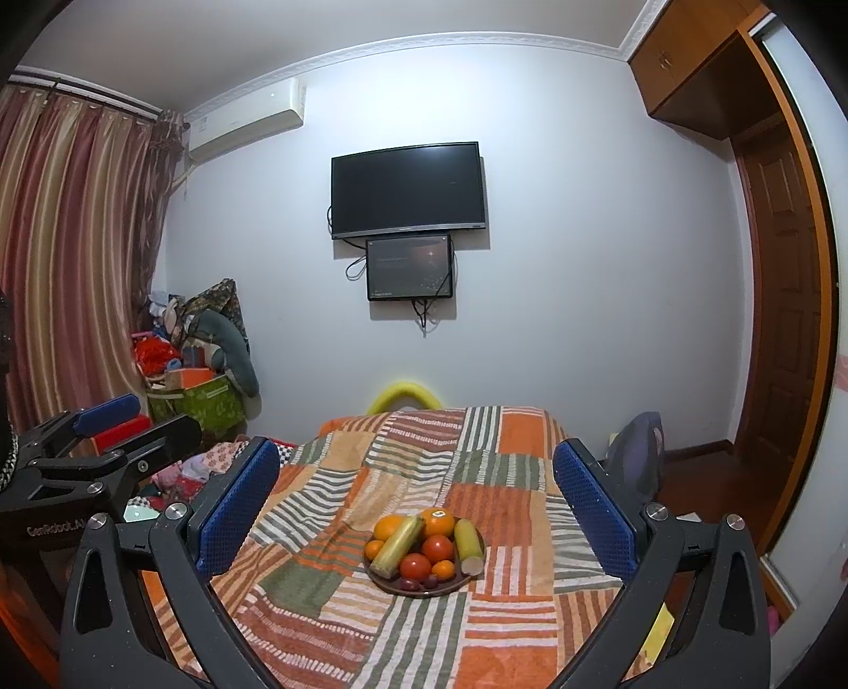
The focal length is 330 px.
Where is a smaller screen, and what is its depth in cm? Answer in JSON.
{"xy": [409, 269], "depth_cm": 142.0}
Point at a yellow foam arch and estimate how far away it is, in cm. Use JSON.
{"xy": [404, 399], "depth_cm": 158.0}
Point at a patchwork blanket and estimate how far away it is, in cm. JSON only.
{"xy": [329, 626], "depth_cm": 29.7}
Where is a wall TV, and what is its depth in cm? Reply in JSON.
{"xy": [408, 188], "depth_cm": 135.9}
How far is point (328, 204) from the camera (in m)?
1.498
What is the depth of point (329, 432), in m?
0.825
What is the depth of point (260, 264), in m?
1.609
